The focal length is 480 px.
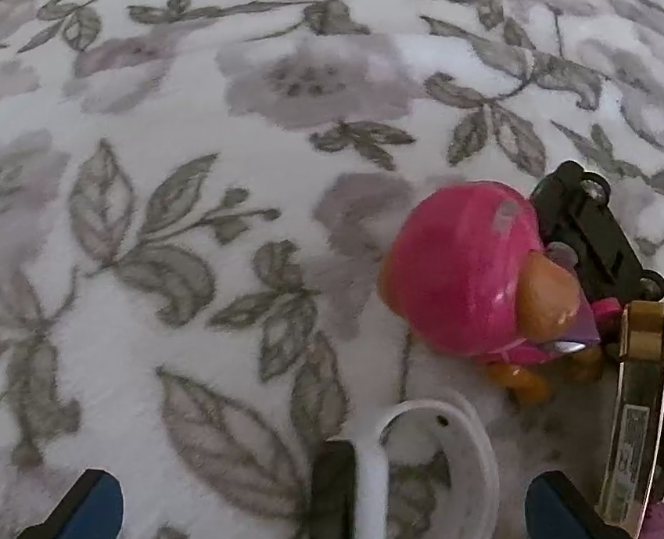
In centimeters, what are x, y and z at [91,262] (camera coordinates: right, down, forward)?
(-7.9, -0.4, 14.5)

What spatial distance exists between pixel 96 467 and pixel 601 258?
0.162 meters

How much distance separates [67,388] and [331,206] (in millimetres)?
103

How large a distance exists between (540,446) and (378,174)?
105 millimetres

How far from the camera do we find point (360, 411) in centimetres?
13.4

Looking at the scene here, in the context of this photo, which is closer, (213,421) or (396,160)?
(213,421)

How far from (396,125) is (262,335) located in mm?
92

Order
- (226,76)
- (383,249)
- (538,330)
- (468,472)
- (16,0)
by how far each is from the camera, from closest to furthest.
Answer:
(538,330) → (468,472) → (383,249) → (226,76) → (16,0)

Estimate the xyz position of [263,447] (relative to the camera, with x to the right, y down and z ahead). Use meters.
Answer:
(-0.019, 0.050, 0.128)

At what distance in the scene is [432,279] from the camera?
0.093 m

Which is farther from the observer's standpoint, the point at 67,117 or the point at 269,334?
the point at 67,117

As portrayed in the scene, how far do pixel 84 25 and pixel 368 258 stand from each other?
0.181 meters

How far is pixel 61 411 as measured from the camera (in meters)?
0.126

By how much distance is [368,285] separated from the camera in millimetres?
148

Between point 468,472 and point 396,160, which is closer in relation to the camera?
point 468,472

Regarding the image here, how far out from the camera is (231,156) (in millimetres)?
163

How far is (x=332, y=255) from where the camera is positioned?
0.497ft

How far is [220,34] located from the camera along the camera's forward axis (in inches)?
7.38

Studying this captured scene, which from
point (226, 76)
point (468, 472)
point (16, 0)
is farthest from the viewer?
point (16, 0)

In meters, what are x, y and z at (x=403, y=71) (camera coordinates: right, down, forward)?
(0.029, -0.082, 0.184)

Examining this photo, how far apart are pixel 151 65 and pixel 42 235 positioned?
82 mm

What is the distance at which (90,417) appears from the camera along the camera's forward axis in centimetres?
12.6

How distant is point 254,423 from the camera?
0.130 m
